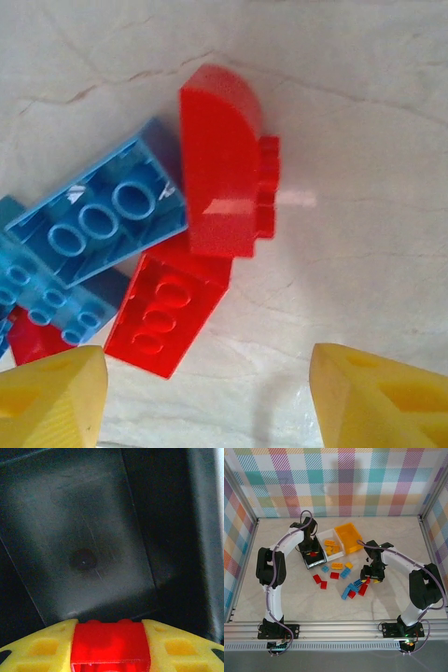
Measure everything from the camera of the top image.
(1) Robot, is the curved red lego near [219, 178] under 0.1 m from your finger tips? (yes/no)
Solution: yes
